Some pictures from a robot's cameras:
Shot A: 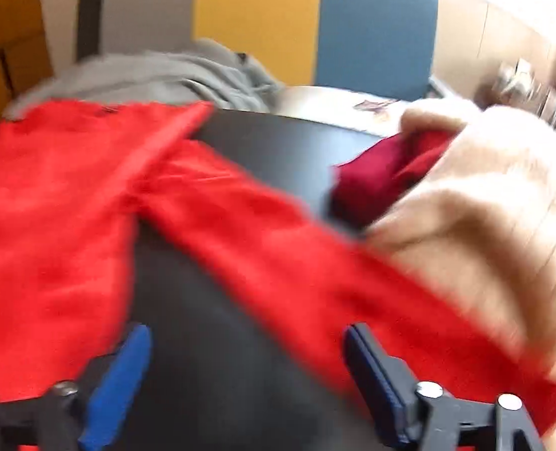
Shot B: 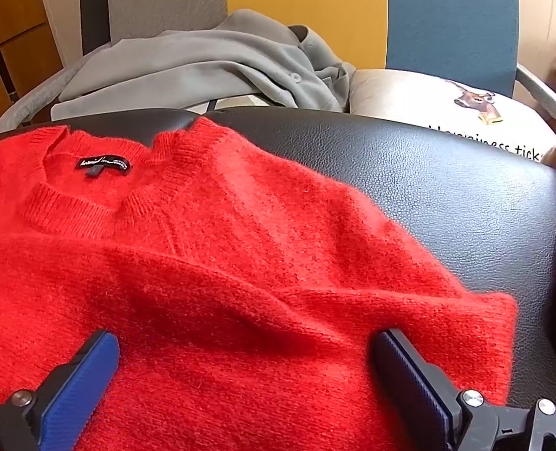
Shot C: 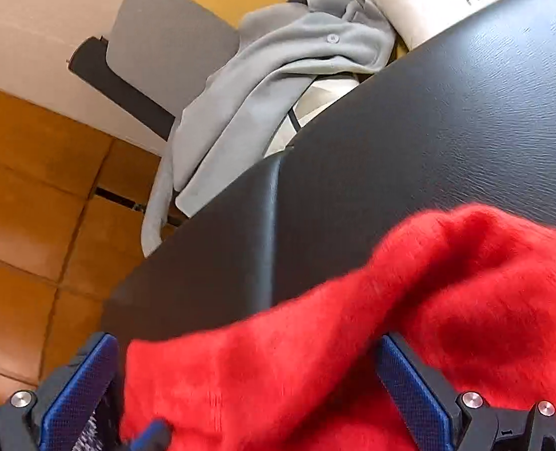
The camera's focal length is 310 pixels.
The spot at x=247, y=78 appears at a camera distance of 54 cm.
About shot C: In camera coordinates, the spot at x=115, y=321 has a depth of 57 cm.
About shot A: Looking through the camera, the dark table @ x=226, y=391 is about 14 cm away.
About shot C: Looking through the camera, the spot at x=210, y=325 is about 28 cm away.
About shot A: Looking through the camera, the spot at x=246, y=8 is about 72 cm away.
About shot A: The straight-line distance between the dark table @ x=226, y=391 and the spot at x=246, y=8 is 92 cm.
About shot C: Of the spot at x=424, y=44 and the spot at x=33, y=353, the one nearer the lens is the spot at x=424, y=44.
